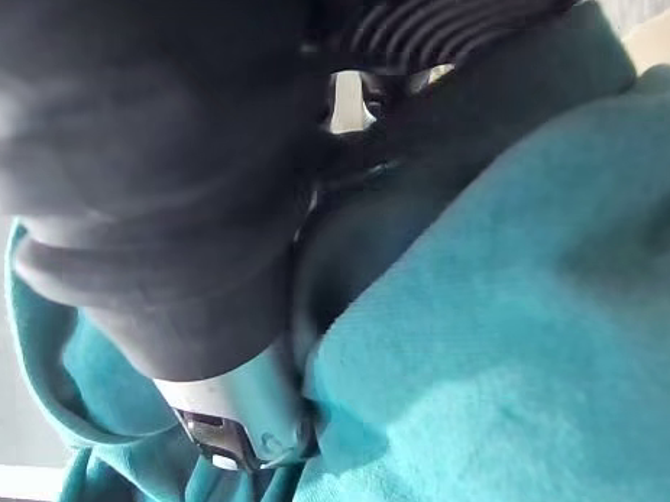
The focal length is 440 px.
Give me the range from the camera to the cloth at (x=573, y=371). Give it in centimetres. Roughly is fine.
Maybe 7 cm.
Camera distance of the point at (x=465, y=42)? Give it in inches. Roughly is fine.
It's about 3 in away.
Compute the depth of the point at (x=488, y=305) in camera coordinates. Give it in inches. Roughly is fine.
That's 3 in.
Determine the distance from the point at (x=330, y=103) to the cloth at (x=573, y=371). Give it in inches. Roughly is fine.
They're about 2 in apart.
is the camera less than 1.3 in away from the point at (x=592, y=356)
no
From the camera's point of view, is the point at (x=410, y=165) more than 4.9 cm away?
yes
